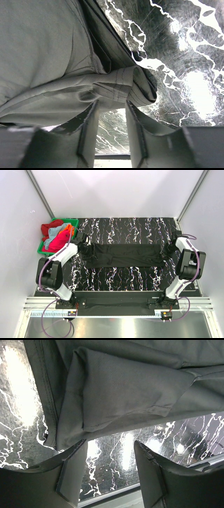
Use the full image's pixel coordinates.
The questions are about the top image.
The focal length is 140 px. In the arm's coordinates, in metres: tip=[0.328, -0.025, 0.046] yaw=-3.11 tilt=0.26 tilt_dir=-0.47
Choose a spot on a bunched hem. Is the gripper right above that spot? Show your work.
Bunched hem: at (121, 82)
Where the gripper would land: (115, 90)
Error right in the picture ≈ 0.006 m
Error up in the picture ≈ 0.013 m
Picture right, in the arm's axes = (cos(yaw), sin(yaw)) = (cos(-3.11), sin(-3.11)) = (-1.000, -0.032)
Picture up, in the arm's axes = (-sin(yaw), cos(yaw)) = (0.032, -1.000)
Move = error right · picture right + error up · picture up = 0.006 · (-1.000, -0.032) + 0.013 · (0.032, -1.000) = (-0.006, -0.013) m
Target = tip + move = (0.328, -0.025) + (-0.006, -0.013) = (0.322, -0.038) m
Distance to move = √((-0.006)² + (-0.013)²) = 0.014 m
Lined up (within 0.02 m)? 0.014 < 0.02, so yes
